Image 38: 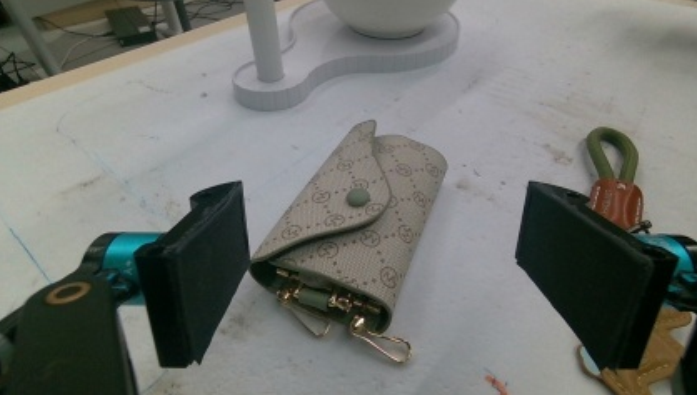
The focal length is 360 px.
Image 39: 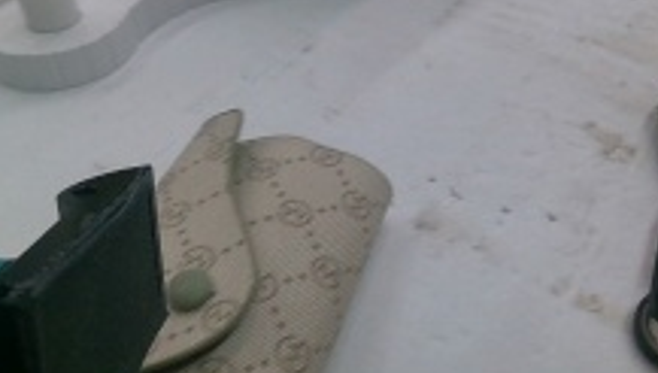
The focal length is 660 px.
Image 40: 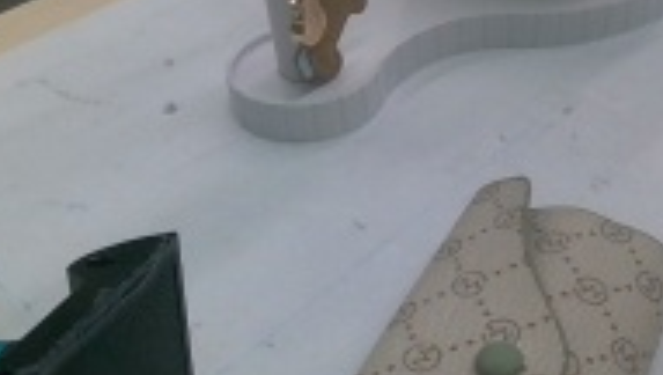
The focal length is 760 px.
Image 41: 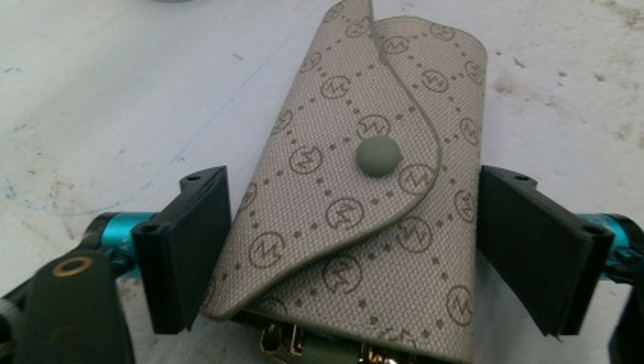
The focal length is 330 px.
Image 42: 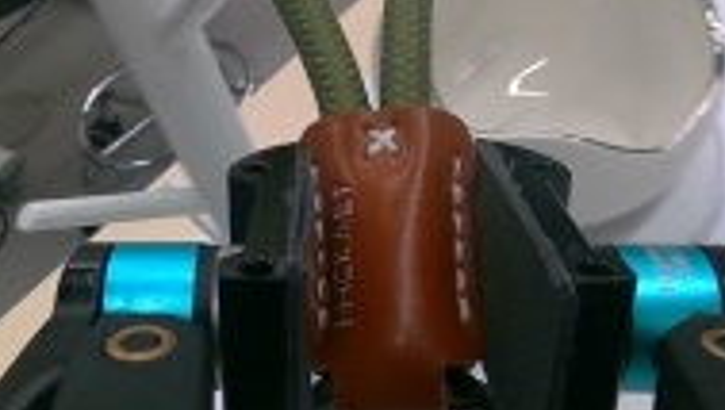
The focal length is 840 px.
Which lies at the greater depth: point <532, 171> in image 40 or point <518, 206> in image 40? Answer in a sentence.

Comparing point <532, 171> in image 40 with point <518, 206> in image 40, the object at greater depth is point <532, 171> in image 40.

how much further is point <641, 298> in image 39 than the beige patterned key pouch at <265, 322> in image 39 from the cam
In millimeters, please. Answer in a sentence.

Point <641, 298> in image 39 sits deeper in the scene than the beige patterned key pouch at <265, 322> in image 39, by 32 millimetres.

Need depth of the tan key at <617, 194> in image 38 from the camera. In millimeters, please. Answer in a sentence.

The range from the camera to the tan key at <617, 194> in image 38 is 191 millimetres.

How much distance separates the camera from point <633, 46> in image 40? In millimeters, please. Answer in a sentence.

Along the camera's viewing axis, point <633, 46> in image 40 is 301 millimetres out.

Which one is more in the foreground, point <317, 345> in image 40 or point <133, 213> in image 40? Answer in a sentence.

Weighing point <317, 345> in image 40 against point <133, 213> in image 40 for camera distance, the nearer is point <317, 345> in image 40.

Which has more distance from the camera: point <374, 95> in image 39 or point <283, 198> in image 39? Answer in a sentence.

From the camera's viewpoint, the farther of point <283, 198> in image 39 and point <374, 95> in image 39 is point <374, 95> in image 39.

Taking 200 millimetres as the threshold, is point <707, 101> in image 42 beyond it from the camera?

yes

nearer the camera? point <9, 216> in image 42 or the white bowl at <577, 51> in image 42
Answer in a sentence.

Between point <9, 216> in image 42 and the white bowl at <577, 51> in image 42, the one more in the foreground is the white bowl at <577, 51> in image 42.

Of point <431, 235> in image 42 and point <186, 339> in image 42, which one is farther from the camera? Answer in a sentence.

Comparing how far point <186, 339> in image 42 and point <431, 235> in image 42 are from the camera, the farther is point <431, 235> in image 42.

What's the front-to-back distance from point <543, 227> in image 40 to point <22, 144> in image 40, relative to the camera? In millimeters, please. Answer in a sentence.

Depth-wise, point <22, 144> in image 40 exceeds point <543, 227> in image 40 by 96 millimetres.

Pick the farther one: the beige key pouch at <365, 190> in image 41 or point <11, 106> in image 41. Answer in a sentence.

Between the beige key pouch at <365, 190> in image 41 and point <11, 106> in image 41, the one lying at greater depth is point <11, 106> in image 41.

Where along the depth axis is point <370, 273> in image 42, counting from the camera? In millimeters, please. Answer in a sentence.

Seen from the camera, point <370, 273> in image 42 lies at a depth of 96 millimetres.

